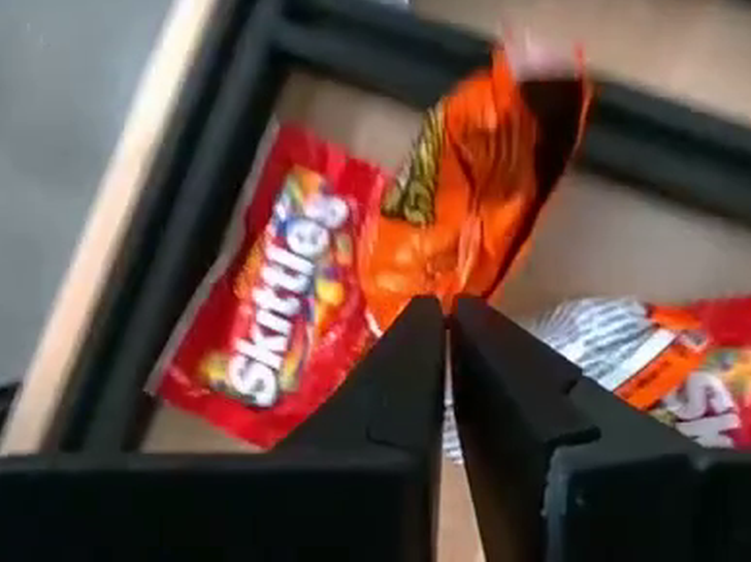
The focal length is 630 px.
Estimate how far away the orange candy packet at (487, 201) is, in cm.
13.3
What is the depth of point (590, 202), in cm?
16.4
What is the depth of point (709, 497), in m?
0.035
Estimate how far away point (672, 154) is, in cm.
14.6
